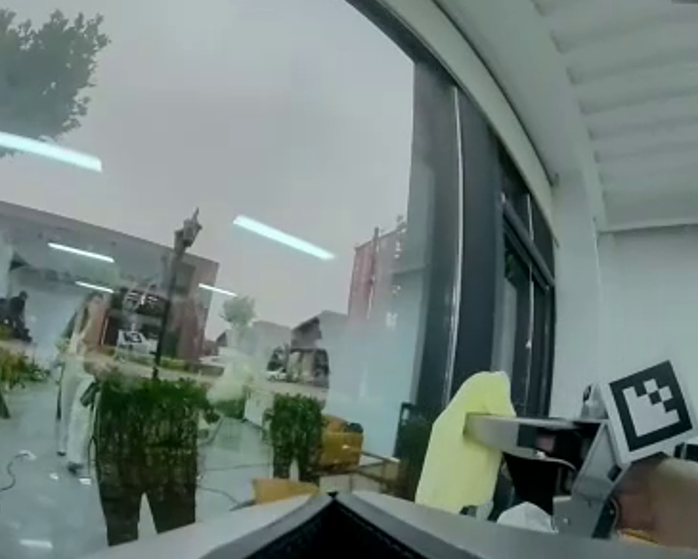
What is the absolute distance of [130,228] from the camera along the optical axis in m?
0.438

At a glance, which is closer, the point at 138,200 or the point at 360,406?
the point at 138,200

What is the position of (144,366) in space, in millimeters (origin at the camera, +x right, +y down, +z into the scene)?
(-353, 135, 409)

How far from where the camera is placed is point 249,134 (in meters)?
0.610

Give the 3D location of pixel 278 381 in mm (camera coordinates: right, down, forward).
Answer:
(-148, 211, 561)

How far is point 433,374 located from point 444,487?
622 millimetres

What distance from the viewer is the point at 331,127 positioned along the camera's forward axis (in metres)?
0.770

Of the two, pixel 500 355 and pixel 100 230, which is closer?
pixel 100 230

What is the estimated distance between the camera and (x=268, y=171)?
63.1 cm

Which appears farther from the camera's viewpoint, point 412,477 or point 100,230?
point 412,477

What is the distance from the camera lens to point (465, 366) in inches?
30.42

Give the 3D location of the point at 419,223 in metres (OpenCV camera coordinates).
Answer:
(0.231, -0.189, 0.964)

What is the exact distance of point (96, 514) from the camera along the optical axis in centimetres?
27.9

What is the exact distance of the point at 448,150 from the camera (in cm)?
108.6

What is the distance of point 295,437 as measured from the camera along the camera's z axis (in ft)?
1.820

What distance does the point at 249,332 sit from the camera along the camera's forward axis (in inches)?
21.44

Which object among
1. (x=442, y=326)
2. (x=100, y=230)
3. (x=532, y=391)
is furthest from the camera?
(x=532, y=391)

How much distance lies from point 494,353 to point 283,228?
0.643 m

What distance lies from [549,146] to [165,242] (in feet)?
6.167

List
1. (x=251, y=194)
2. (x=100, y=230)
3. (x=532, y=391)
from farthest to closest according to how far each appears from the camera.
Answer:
(x=532, y=391) > (x=251, y=194) > (x=100, y=230)

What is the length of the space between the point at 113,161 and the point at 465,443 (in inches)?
26.71

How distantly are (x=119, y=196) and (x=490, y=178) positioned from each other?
3.401ft

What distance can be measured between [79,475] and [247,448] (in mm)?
325
